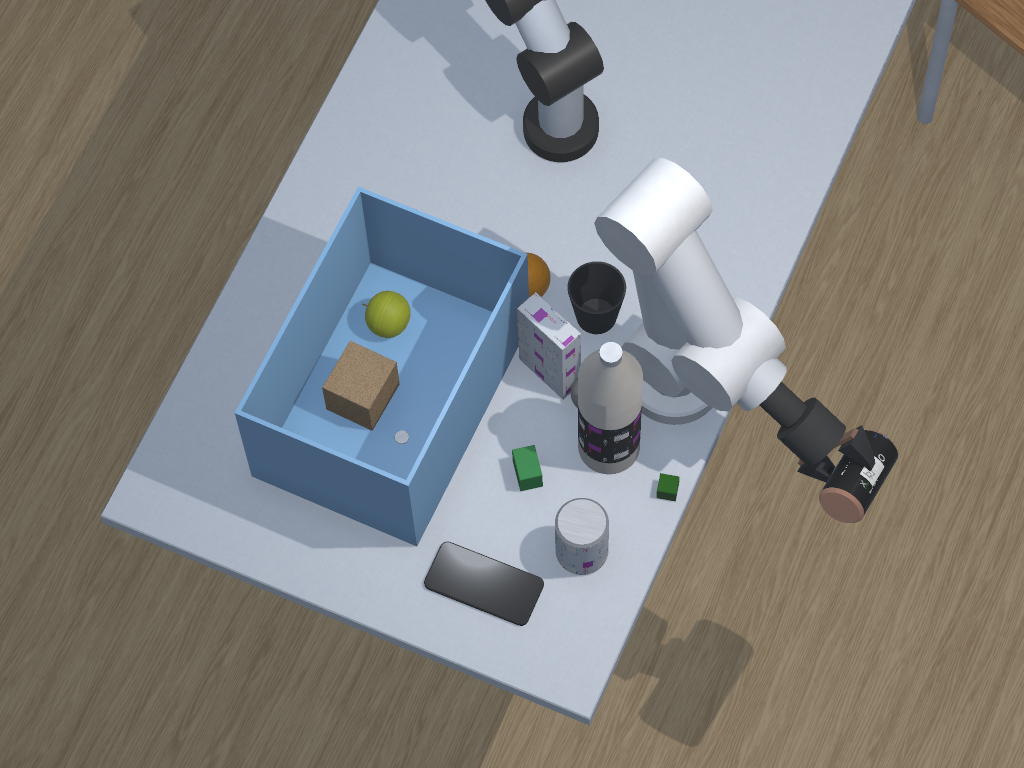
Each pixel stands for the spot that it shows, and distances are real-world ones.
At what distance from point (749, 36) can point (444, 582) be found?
99.2 cm

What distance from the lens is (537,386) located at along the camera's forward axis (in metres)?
4.098

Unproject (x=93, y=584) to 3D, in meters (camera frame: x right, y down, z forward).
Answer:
(-0.705, 0.338, 4.814)

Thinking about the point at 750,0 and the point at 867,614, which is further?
the point at 867,614

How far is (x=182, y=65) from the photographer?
523.5 centimetres

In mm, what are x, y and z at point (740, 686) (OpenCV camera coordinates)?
(377, 499, 4713)

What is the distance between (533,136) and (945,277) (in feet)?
3.575

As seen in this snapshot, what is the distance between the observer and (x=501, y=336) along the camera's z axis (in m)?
3.988

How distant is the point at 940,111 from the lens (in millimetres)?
5159

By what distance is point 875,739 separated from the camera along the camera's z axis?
4.670 metres

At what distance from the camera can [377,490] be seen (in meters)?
3.868

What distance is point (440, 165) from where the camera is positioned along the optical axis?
4.253 m

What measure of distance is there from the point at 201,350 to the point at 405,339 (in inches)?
11.64

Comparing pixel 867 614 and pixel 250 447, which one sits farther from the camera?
pixel 867 614

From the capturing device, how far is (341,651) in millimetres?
4754

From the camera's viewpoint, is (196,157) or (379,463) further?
(196,157)

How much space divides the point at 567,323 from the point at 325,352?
388 mm
